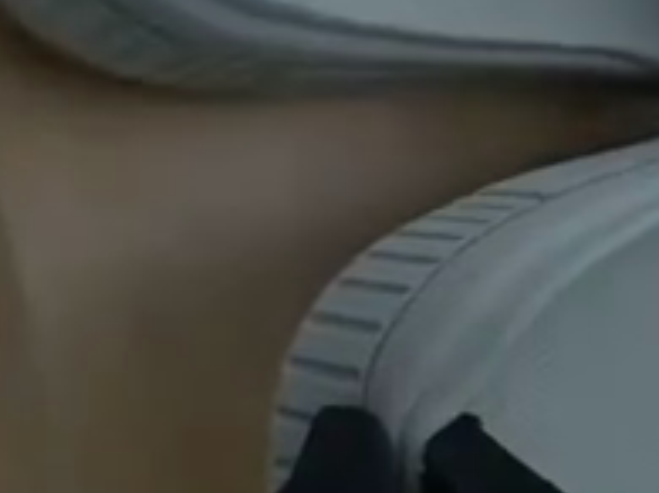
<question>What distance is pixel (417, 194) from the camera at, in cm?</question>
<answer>roughly 17.5 centimeters</answer>
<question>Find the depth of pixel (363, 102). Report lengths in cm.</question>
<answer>roughly 17.2 centimeters</answer>
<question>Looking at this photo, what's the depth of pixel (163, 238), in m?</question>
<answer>roughly 0.151 meters</answer>
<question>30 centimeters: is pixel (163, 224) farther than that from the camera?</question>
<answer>nope</answer>
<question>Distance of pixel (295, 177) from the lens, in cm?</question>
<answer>roughly 16.5 centimeters</answer>
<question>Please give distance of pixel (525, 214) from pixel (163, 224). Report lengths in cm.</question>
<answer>roughly 5.2 centimeters</answer>
